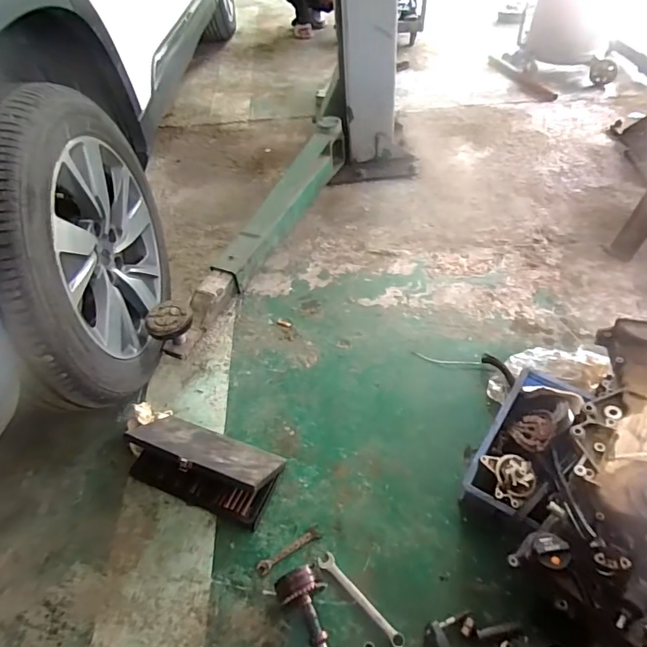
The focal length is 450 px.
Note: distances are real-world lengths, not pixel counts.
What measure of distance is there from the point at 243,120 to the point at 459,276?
4.601 feet

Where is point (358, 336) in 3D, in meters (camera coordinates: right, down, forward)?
(0.096, 0.035, 1.252)

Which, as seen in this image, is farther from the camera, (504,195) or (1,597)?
(504,195)

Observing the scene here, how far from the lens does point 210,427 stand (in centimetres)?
108.9

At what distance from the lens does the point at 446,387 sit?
3.594ft

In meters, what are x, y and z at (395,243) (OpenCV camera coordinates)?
(0.231, -0.256, 1.457)

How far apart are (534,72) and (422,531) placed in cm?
217.2

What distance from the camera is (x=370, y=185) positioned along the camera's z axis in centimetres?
167.8

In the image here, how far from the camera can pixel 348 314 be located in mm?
1292

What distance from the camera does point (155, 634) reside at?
31.67 inches

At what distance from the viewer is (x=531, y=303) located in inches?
49.08

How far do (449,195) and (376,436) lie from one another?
3.258ft

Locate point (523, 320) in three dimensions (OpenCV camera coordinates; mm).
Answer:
(535, -7, 1209)

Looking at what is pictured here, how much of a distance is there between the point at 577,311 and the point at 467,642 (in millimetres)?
857

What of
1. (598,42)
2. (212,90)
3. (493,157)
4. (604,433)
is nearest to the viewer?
(604,433)

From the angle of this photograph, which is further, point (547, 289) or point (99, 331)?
point (547, 289)

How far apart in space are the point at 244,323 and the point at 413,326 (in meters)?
0.477

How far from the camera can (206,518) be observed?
0.930m

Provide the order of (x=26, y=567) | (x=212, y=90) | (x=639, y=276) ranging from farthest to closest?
1. (x=212, y=90)
2. (x=639, y=276)
3. (x=26, y=567)

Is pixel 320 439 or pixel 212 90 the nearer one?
pixel 320 439

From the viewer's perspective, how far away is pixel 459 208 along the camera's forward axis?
1.586 m

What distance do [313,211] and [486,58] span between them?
147.5 cm

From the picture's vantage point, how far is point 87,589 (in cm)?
85.8
